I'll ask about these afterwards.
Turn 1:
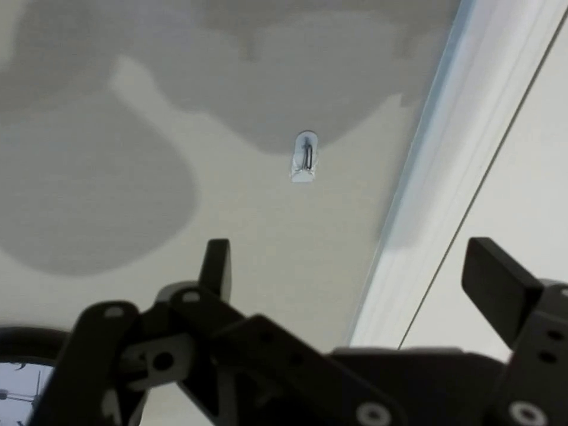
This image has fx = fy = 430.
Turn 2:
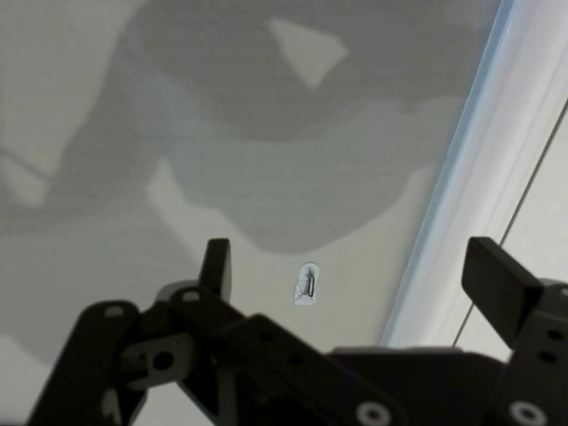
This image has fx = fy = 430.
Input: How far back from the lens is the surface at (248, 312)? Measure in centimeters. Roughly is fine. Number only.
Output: 37
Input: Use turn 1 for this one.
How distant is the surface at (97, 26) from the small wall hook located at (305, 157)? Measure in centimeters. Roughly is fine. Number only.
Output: 15
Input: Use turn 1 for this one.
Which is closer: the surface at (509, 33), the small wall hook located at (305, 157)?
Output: surface at (509, 33)
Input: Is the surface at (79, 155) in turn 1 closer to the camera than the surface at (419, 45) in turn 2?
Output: no
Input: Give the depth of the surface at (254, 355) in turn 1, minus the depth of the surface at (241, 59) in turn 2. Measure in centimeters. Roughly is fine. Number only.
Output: -18
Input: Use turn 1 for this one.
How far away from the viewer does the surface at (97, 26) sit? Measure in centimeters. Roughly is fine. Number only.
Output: 25
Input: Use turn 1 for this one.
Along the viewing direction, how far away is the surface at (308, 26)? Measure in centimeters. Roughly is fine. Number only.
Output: 25
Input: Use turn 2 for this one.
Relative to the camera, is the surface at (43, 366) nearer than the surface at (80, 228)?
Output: no
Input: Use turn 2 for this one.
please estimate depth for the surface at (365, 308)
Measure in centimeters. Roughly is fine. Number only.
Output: 37
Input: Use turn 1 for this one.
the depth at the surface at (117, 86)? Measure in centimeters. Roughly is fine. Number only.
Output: 27
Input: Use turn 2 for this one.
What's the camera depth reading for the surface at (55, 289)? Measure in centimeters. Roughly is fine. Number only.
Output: 35
